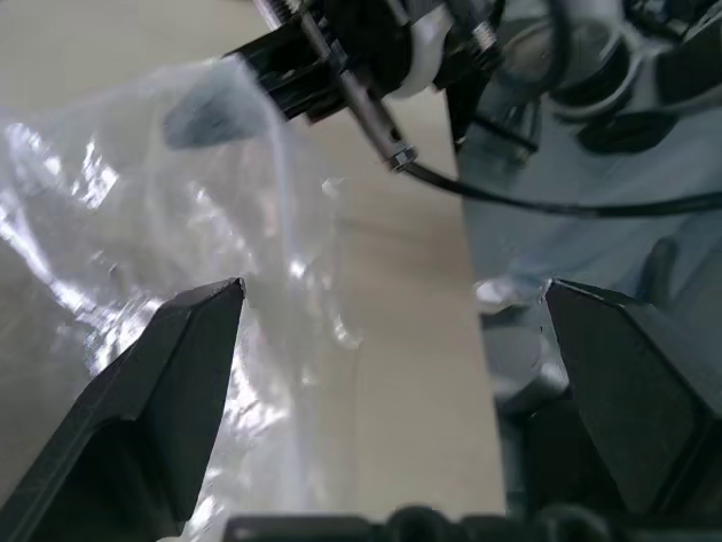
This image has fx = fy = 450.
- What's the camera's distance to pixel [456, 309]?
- approximately 281 millimetres
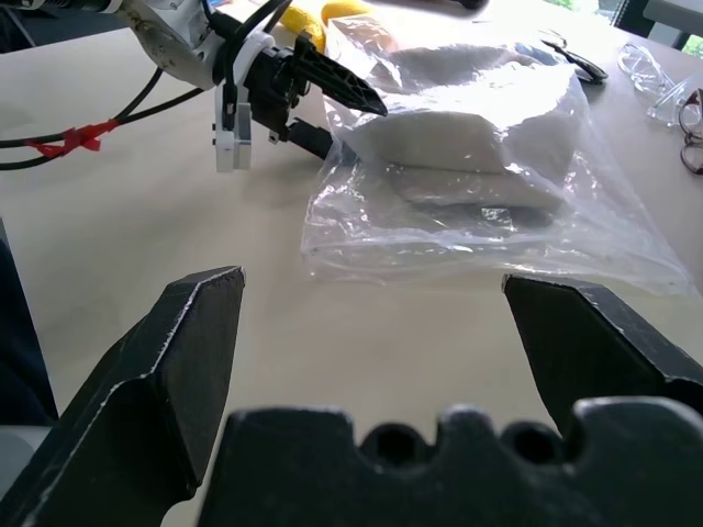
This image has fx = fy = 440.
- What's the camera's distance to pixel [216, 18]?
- approximately 291 millimetres
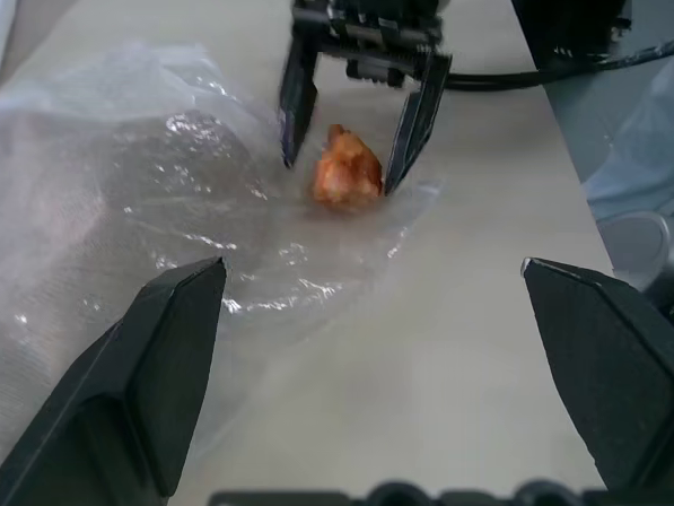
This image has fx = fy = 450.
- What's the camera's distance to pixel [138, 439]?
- approximately 62 millimetres
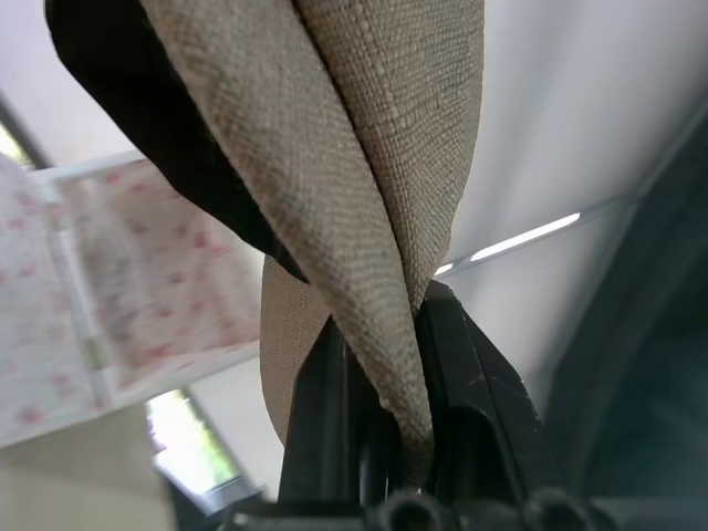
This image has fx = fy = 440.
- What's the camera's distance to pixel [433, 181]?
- approximately 76 millimetres
